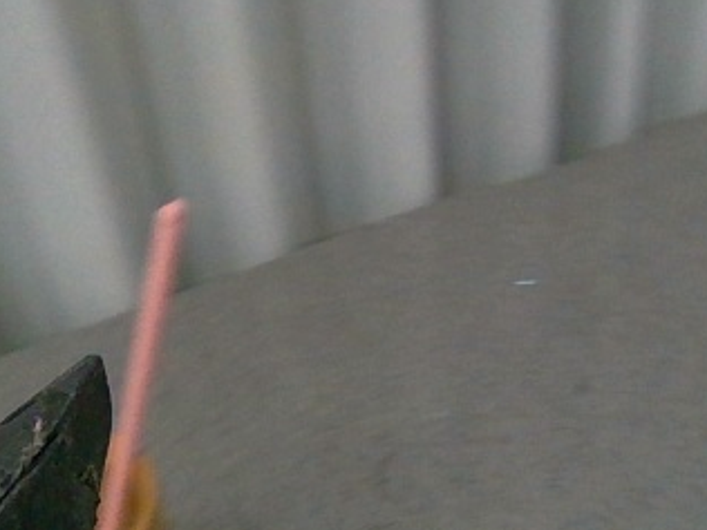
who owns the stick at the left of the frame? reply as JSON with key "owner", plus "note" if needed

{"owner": null, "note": "can't tell ownership from a photo"}

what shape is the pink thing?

It's long, thin and straight, like a rod.

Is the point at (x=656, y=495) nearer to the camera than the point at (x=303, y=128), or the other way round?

the point at (x=656, y=495)

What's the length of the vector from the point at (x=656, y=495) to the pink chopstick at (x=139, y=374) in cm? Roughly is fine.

29 centimeters

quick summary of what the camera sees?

A thin pink stick stands near a dark gripper-like part at lower left, with a grey-brown surface and pale curtain-like folds behind it.

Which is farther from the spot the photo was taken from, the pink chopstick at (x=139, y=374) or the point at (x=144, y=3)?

the point at (x=144, y=3)

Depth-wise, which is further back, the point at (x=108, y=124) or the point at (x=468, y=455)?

the point at (x=108, y=124)

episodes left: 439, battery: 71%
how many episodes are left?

There are 439 episodes left.

